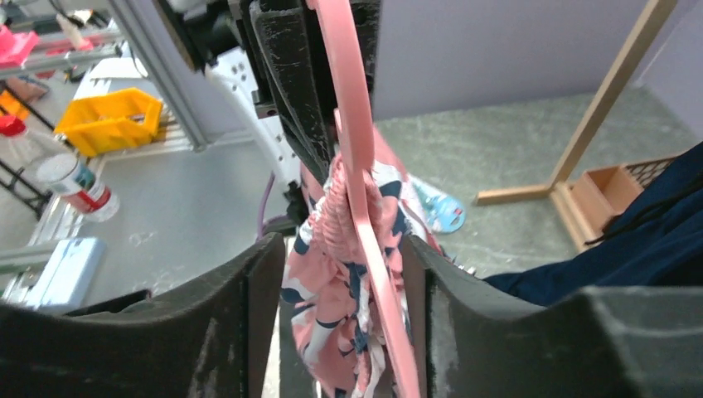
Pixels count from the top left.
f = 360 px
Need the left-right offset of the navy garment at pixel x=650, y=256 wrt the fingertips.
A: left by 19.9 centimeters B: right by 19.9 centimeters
B
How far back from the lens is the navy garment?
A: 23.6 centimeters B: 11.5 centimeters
A
